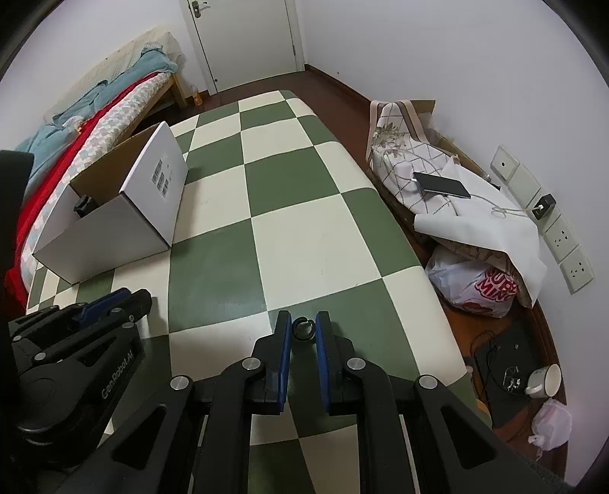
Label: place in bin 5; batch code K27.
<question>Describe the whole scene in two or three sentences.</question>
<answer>A gripper reaches over a table with a green and cream checkered covering, with a small dark round object between its fingertips and an open white box to the left. A bed and a closed white door are in the background. On the right, a phone rests on some fabric near a row of wall sockets, with bags and a mug below.</answer>
<question>What's the camera depth reading for the phone at column 442, row 185? (Unit: inches) Roughly is fine.</question>
<answer>20</answer>
<question>Estimate, in the real 3D scene, the distance from the plastic bag at column 480, row 285 to the spot at column 133, row 196. (Unit: inches) Roughly is fine.</question>
<answer>24</answer>
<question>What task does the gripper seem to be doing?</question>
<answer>It seems to be picking up or holding a small dark round object at the table surface, perhaps to put it in the box.</answer>
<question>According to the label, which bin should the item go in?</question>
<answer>The item should go in bin 5.</answer>
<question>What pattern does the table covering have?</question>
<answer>It has a checkerboard pattern of green and cream squares.</answer>
